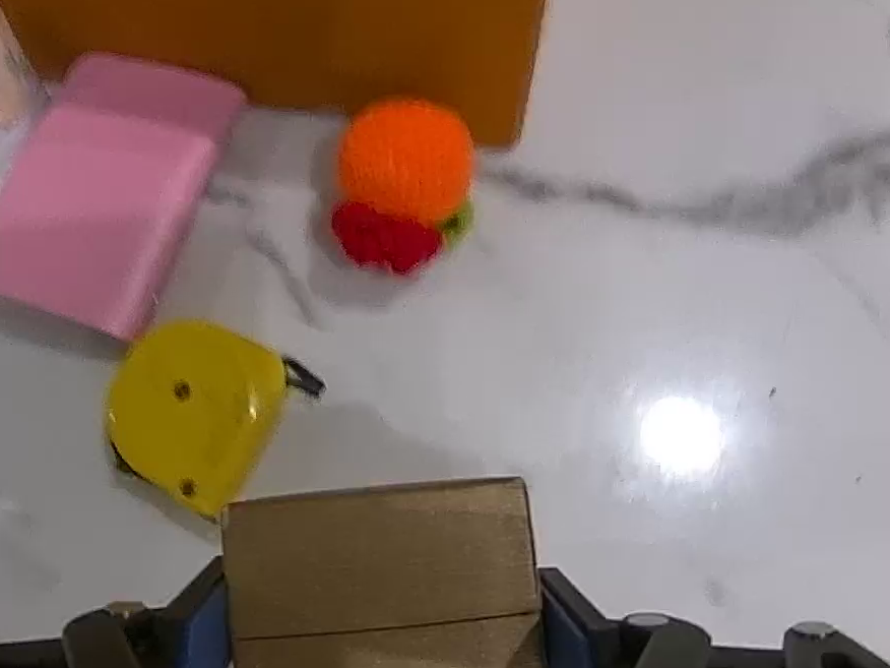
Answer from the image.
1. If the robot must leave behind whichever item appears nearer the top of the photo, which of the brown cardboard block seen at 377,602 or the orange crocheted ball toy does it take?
the brown cardboard block
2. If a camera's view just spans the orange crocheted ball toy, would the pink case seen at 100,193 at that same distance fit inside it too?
no
